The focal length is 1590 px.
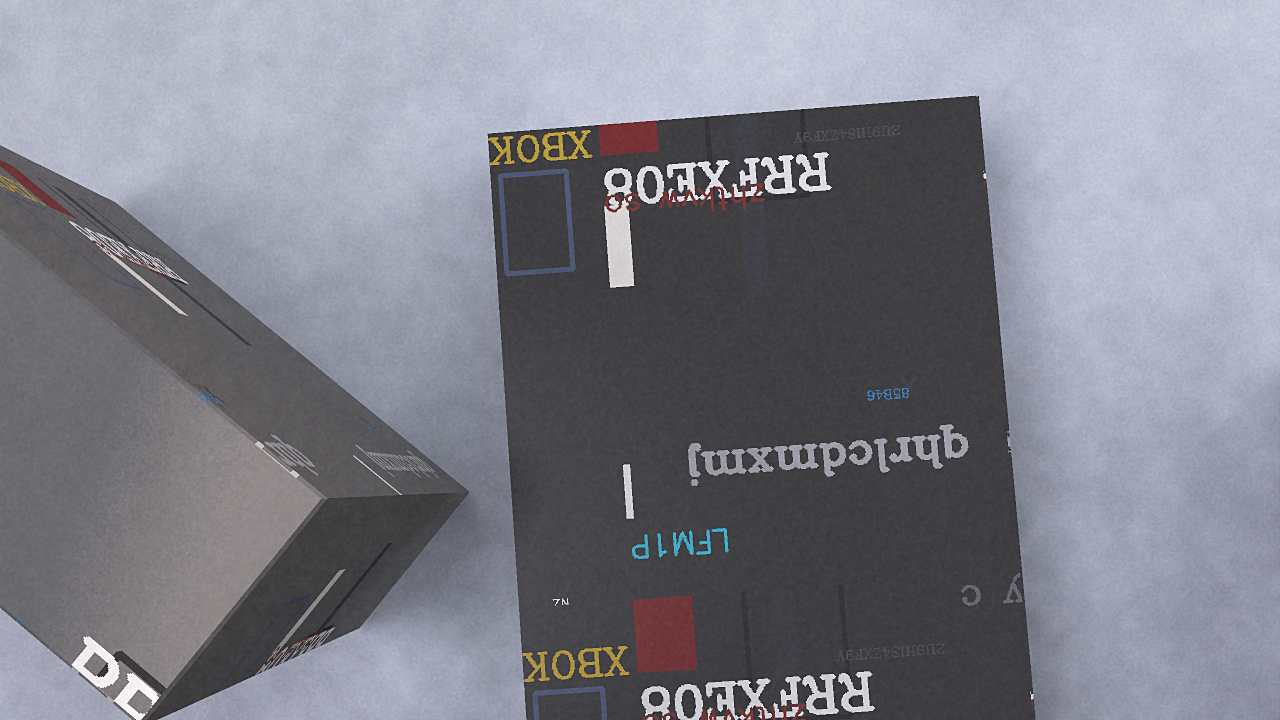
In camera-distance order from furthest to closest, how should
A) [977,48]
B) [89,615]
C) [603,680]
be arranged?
[977,48]
[603,680]
[89,615]

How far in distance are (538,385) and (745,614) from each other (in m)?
0.096

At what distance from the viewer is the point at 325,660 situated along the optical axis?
20.80 inches

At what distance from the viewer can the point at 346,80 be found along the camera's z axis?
543 mm

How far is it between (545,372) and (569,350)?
1.0cm

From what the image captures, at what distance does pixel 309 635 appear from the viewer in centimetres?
43.4

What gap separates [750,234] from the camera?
0.502m

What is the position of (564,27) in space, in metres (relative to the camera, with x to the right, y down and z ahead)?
(-0.026, -0.114, 0.543)

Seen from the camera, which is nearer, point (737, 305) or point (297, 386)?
point (297, 386)

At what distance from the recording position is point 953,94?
538mm

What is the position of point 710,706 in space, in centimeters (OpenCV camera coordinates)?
(2.2, 10.7, 49.1)

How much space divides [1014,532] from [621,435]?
0.126 m

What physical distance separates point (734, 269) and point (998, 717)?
0.161 m

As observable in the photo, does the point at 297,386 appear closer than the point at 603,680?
Yes

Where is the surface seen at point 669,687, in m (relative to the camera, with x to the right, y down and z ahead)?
(0.009, 0.101, 0.492)

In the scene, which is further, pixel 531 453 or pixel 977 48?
pixel 977 48

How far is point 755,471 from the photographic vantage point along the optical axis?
0.496m

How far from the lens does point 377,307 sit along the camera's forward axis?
0.537m

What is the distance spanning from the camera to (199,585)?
0.315m

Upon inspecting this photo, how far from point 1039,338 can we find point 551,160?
17.3 centimetres

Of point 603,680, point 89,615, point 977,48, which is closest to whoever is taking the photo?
point 89,615

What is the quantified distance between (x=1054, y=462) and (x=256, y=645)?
0.279m

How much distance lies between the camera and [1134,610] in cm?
52.3
